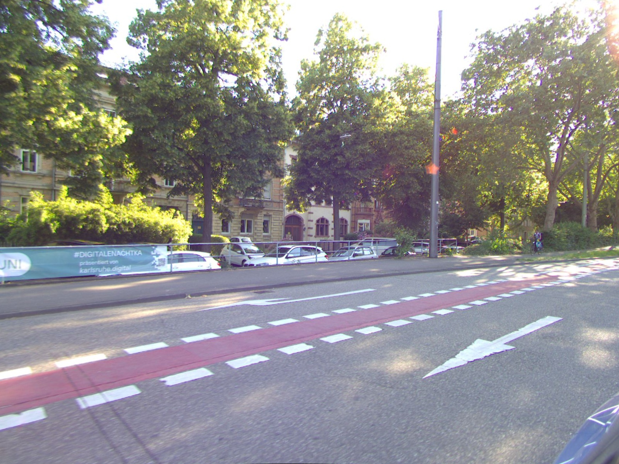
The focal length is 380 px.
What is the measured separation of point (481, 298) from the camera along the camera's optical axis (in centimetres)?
870

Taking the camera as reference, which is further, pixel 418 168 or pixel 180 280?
pixel 418 168

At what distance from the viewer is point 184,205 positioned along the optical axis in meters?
34.2

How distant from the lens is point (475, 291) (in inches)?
382

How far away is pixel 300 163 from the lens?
88.3 ft

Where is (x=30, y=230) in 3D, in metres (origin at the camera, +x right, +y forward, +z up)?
(-15.22, 20.26, 0.07)

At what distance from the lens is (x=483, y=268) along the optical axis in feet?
50.9

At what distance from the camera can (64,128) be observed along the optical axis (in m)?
11.8

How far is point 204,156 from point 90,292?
47.9 ft

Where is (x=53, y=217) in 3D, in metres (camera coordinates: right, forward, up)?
(-14.50, 21.12, 0.77)

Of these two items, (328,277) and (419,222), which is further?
(419,222)

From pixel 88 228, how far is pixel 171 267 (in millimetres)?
14421

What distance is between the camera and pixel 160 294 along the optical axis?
8.09 metres

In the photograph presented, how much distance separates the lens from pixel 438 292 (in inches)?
371

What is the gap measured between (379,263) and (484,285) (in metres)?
5.16

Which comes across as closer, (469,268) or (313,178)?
(469,268)

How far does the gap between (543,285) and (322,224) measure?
3775 centimetres

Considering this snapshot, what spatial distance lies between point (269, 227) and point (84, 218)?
69.9 feet

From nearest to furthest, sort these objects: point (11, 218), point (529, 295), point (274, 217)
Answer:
point (529, 295)
point (11, 218)
point (274, 217)

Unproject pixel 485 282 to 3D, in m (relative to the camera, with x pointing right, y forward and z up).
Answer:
(5.14, 11.50, -1.41)

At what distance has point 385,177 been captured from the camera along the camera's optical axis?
1304 inches

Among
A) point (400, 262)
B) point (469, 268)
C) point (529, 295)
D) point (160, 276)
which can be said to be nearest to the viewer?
point (529, 295)

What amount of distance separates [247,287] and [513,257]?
52.1 feet
